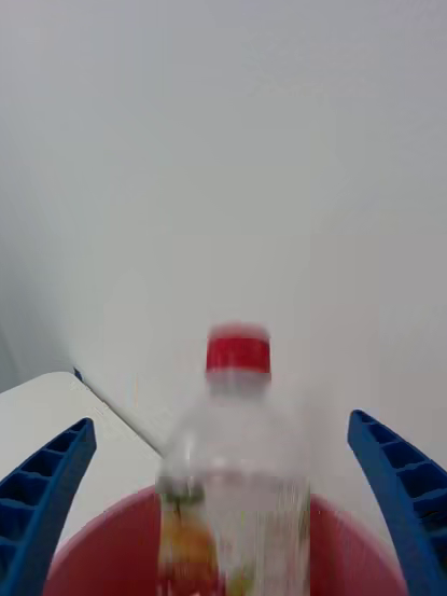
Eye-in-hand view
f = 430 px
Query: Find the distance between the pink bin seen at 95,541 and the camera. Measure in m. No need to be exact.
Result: Somewhere near 0.20 m.
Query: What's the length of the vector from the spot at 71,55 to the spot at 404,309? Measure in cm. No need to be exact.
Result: It comes to 39 cm.
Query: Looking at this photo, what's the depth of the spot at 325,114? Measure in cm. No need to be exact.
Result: I'd estimate 25 cm.
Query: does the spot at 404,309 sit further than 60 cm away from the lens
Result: no
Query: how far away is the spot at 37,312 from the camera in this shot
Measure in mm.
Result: 737 mm from the camera.
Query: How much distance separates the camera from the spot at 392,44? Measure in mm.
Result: Close to 213 mm.
